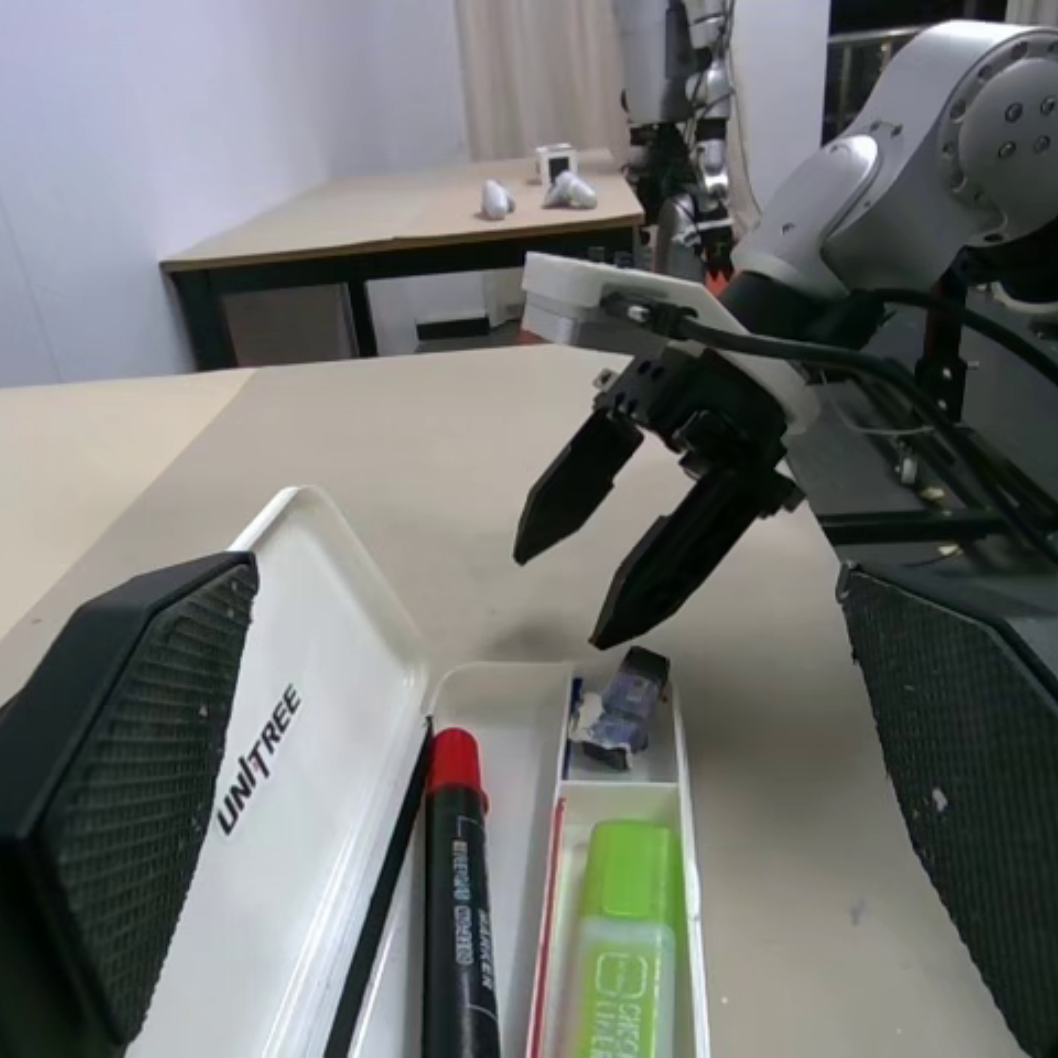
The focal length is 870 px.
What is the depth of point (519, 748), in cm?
29.0
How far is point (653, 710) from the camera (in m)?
0.298
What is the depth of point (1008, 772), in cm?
7.0
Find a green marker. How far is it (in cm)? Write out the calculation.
Pixel: (631, 898)
Edges: (577, 937), (678, 944)
Apparent size = √((678 - 577)² + (944 - 937)²) = 101 px
Actual size ≈ 2.6 cm
Depth = focal length × actual size / apparent size = 870 × 2.6 / 101 = 22.4 cm
